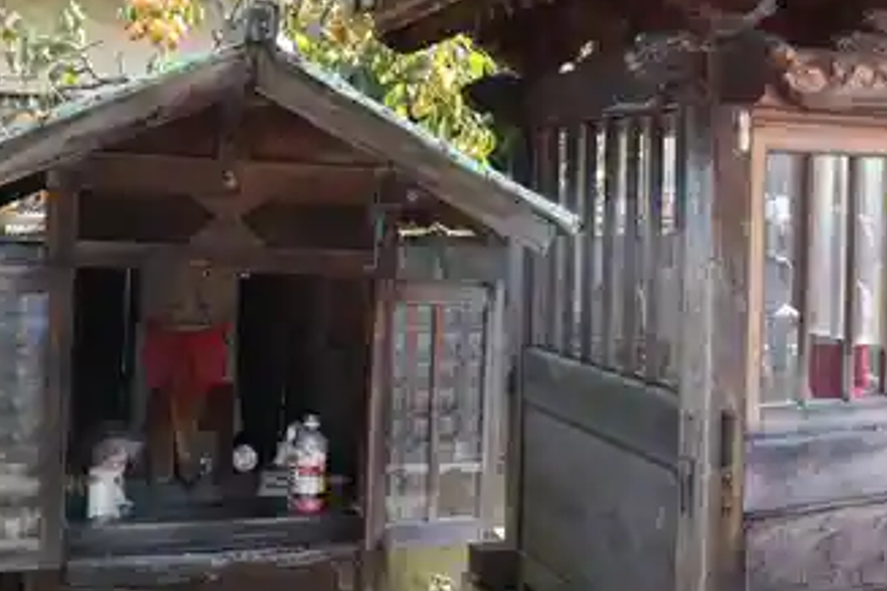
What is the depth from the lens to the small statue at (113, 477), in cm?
458.6
